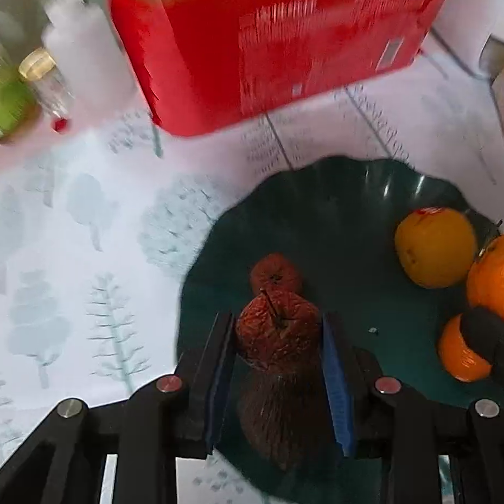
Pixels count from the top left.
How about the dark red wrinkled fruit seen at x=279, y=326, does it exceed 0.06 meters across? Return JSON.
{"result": false}

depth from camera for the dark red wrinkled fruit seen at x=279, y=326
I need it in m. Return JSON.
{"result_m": 0.102}

